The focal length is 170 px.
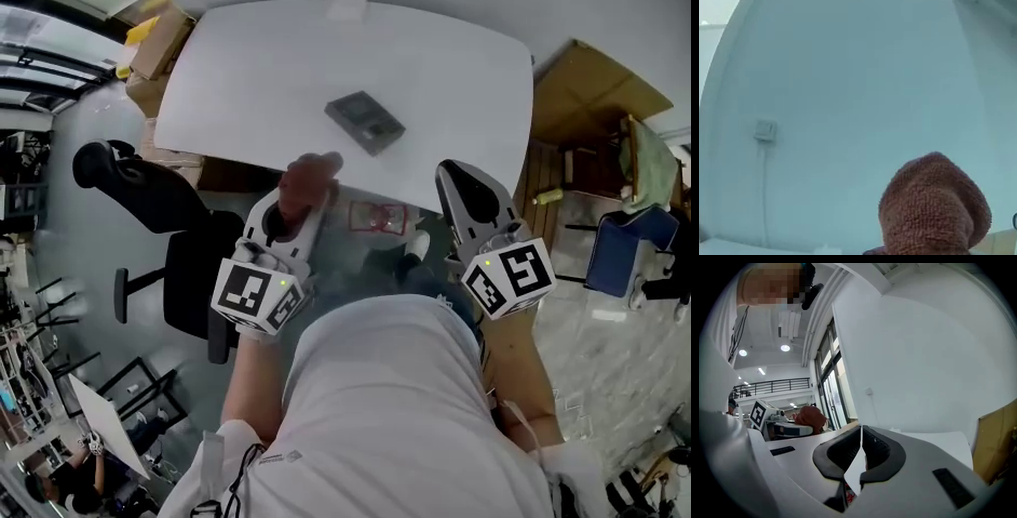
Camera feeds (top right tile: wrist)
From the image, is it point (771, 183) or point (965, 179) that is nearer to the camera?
point (965, 179)

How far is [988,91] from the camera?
90.6 cm

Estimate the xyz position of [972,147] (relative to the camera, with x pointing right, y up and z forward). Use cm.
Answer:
(64.5, -9.5, 84.0)

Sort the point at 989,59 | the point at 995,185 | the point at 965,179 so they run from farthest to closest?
the point at 989,59 → the point at 995,185 → the point at 965,179

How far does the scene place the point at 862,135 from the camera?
0.796 meters

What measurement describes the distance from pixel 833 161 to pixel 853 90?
1.068 ft

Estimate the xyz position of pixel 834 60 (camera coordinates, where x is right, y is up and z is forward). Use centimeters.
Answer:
(-11.3, 30.6, 83.7)

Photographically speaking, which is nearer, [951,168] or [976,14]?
[951,168]

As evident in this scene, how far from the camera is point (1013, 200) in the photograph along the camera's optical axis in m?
0.817

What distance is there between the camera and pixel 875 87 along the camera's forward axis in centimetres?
83.3

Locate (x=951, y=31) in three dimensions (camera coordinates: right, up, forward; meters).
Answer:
(0.521, 0.624, 0.933)

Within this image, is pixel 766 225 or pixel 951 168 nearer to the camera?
pixel 951 168

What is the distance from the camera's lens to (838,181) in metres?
0.757

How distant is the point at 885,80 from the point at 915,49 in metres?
0.255

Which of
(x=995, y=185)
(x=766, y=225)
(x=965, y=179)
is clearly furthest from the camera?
(x=995, y=185)

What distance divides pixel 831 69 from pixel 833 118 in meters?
0.226

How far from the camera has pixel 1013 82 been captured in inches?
37.57

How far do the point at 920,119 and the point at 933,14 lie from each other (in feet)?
2.236

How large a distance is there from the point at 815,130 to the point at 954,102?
0.719m

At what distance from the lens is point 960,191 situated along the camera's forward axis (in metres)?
0.075

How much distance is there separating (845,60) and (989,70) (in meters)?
0.906

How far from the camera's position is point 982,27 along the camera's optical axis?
97.8 centimetres

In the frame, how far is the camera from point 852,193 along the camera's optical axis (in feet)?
2.462
